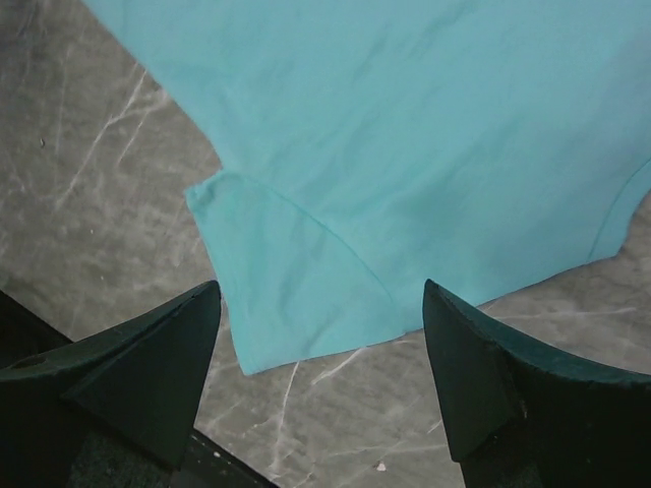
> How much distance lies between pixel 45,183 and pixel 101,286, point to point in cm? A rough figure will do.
Roughly 11 centimetres
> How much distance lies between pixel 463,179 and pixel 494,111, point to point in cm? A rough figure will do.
Roughly 5 centimetres
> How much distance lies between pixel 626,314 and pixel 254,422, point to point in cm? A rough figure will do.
Roughly 28 centimetres
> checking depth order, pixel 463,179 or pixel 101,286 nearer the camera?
Pixel 463,179
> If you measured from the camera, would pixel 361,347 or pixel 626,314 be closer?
Pixel 626,314
